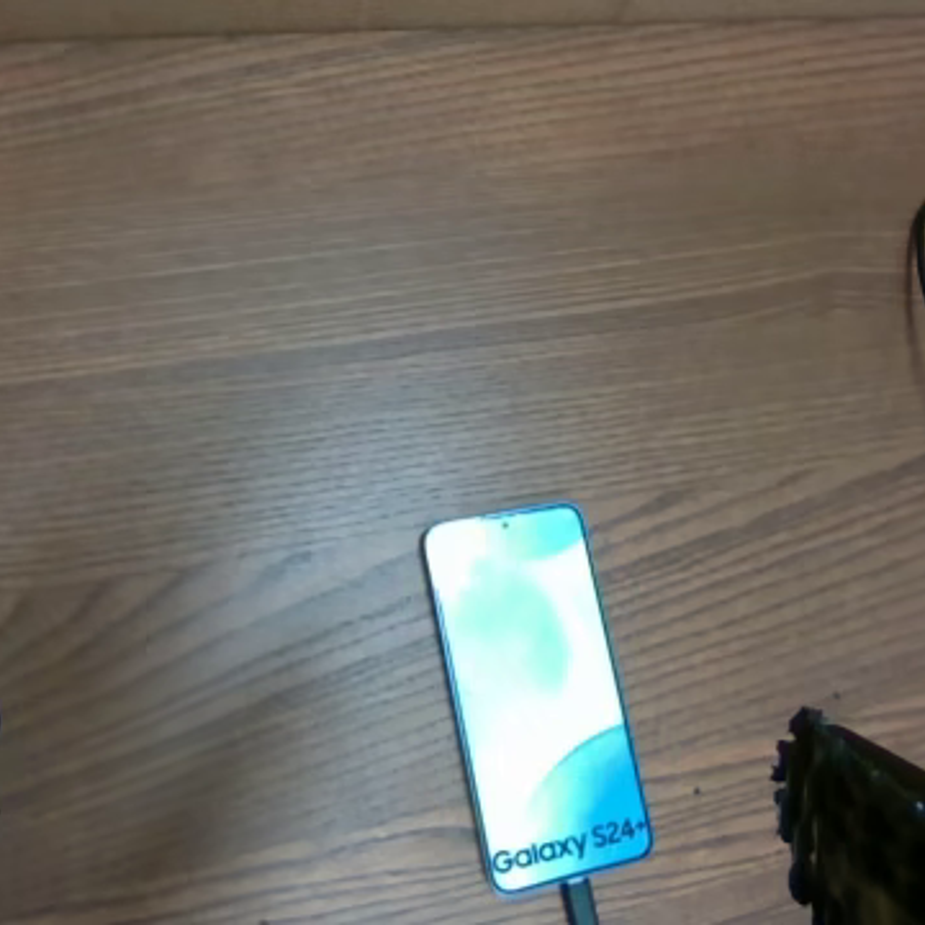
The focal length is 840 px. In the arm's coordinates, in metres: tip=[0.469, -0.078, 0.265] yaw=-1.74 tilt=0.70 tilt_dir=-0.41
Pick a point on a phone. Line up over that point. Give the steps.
Phone: at (561, 810)
Where the gripper would land: (268, 679)
Gap right in the image ~ 0.126 m
Gap up in the image ~ -0.054 m
Image right, in the arm's axes = (cos(yaw), sin(yaw)) = (cos(-1.74), sin(-1.74)) = (-0.168, -0.986)
Image up, in the arm's axes = (-sin(yaw), cos(yaw)) = (0.986, -0.168)
Move = gap right * image right + gap up * image up = 0.126 * (-0.168, -0.986) + (-0.054) * (0.986, -0.168) = (-0.074, -0.115) m
Goal = tip + move = (0.469, -0.078) + (-0.074, -0.115) = (0.395, -0.193) m
Length of the move = sqrt((-0.074)**2 + (-0.115)**2) = 0.137 m
Lined up to begin with (within 0.02 m)? 0.137 >= 0.02, so no
